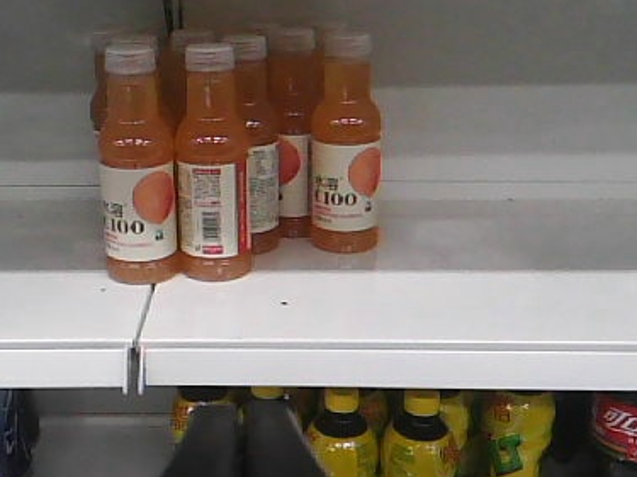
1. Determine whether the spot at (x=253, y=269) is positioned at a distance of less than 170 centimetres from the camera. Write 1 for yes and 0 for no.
1
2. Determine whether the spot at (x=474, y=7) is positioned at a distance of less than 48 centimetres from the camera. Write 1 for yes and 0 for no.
0
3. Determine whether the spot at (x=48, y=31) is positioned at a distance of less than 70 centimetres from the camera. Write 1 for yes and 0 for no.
0
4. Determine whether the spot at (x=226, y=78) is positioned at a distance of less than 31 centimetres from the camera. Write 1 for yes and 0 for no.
0
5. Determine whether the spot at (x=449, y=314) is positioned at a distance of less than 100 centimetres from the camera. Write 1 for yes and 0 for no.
1
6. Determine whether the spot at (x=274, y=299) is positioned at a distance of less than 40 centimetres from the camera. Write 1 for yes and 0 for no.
0
